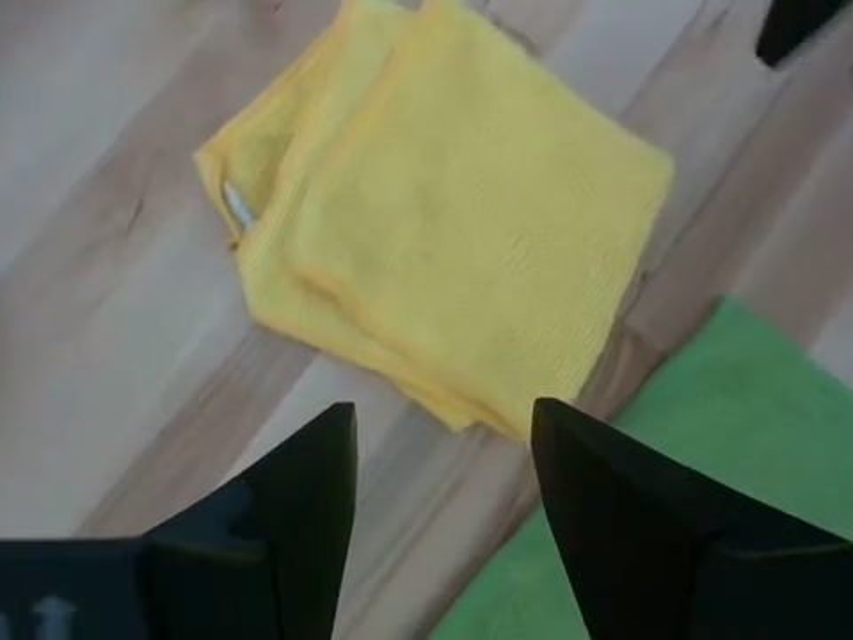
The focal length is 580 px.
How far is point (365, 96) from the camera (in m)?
0.262
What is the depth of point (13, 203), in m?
0.251
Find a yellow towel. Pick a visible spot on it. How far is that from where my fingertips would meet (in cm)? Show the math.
Where the fingertips would meet: pixel (442, 427), depth ≈ 11.0 cm
Yellow towel: pixel (452, 196), depth ≈ 25.8 cm
Forward = object depth - fingertip depth = 25.8 - 11.0 = 14.8 cm
Right of the fingertips ≈ 1.8 cm
Down from the fingertips ≈ -7.7 cm
Straight-line distance = √(forward² + right² + down²) = √(14.8² + 1.8² + (-7.7)²) = 16.8 cm
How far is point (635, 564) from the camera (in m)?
0.070
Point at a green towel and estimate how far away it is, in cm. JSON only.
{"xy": [741, 409], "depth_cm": 25.0}
